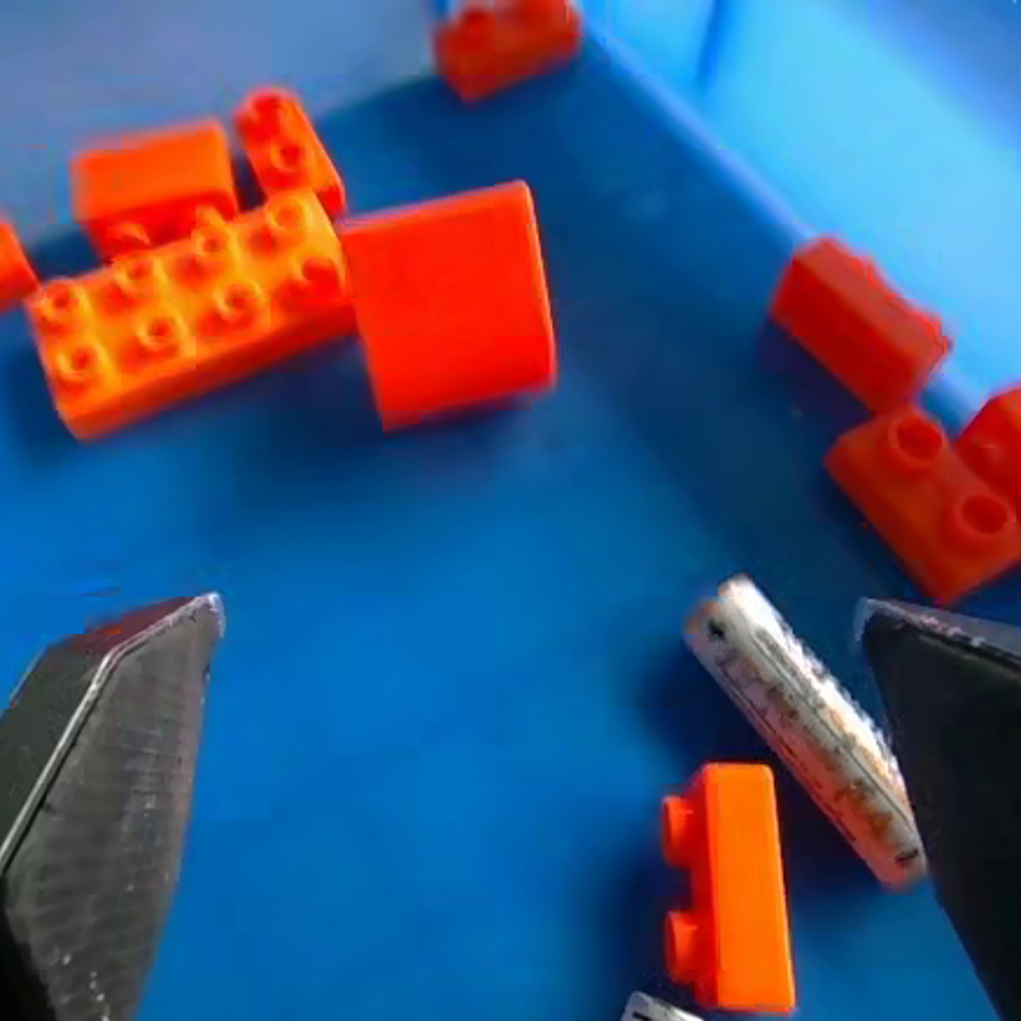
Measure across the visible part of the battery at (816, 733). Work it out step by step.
Actual span ≈ 1.3 cm
Edge pixels: (783, 761), (855, 702)
Apparent span = sqrt((855 - 783)^2 + (761 - 702)^2) = 93 px
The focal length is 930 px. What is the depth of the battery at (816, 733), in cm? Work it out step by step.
Depth = focal length * actual span / apparent span = 930 * 1.3 / 93 = 13.0 cm
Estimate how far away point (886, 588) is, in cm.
14.6
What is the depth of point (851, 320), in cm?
15.3
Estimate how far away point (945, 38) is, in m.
0.133
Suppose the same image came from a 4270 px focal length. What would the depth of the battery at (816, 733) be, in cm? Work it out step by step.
Depth = focal length * actual span / apparent span = 4270 * 1.3 / 93 = 59.7 cm
